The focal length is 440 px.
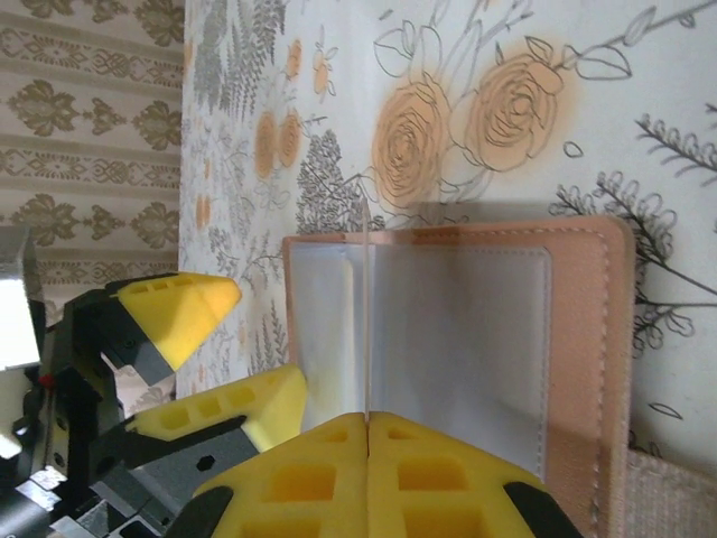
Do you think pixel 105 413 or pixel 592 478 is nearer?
pixel 592 478

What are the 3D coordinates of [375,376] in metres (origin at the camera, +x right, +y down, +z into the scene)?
(0.005, 0.036, 0.148)

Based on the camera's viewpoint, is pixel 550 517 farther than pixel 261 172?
No

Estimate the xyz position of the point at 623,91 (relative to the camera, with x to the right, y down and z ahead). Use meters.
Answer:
(0.048, -0.032, 0.079)

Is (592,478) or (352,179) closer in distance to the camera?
(592,478)

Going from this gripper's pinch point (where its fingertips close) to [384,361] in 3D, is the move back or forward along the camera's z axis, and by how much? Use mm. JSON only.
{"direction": "forward", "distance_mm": 49}

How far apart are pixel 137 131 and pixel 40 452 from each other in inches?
21.81

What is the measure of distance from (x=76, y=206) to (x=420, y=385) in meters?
0.617

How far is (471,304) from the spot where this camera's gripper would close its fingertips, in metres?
0.040

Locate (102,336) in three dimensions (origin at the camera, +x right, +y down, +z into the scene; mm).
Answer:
(-138, 36, 230)

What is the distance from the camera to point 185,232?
52.8cm

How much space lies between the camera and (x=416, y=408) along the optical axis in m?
0.129

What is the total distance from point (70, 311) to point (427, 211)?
19.6cm

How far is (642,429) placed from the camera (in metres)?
0.076

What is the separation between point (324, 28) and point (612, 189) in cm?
15.4

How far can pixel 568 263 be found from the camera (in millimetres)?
83

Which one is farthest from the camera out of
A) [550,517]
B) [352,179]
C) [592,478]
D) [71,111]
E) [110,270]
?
[110,270]

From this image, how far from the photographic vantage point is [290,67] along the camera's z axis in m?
0.224

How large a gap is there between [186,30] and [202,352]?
0.388 meters

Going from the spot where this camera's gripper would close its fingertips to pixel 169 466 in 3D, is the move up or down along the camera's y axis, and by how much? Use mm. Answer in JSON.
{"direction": "down", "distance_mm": 27}

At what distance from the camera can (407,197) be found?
0.450 feet

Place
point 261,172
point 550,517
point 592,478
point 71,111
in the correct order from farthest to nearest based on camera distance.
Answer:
1. point 71,111
2. point 261,172
3. point 592,478
4. point 550,517

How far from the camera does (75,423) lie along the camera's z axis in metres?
0.180

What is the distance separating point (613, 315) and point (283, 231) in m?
0.181

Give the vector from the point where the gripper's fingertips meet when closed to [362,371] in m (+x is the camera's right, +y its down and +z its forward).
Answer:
(-0.001, -0.001, 0.056)

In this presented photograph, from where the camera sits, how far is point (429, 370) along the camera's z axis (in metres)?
0.123

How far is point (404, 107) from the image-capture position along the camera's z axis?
0.452 ft
